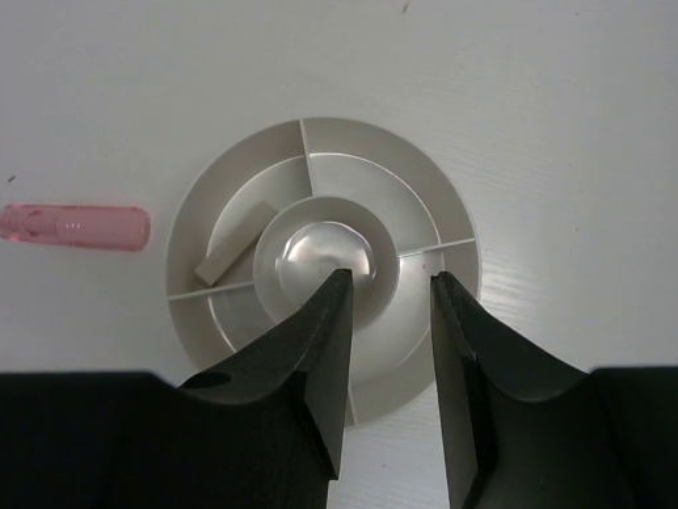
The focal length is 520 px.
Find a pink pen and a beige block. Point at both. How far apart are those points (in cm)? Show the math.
Pink pen: at (72, 227), depth ≈ 30.7 cm
Beige block: at (232, 243), depth ≈ 25.5 cm
Gap in the image plane ≈ 11.4 cm
Depth gap = 30.7 - 25.5 = 5.2 cm
Straight-line distance = √(gap in the image plane² + depth gap²) = √(11.4² + 5.2²) = 12.5 cm
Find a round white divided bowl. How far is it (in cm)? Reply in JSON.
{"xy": [403, 150], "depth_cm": 26.2}
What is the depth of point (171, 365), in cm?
31.0
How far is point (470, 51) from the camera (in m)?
0.367
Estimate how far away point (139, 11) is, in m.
0.337
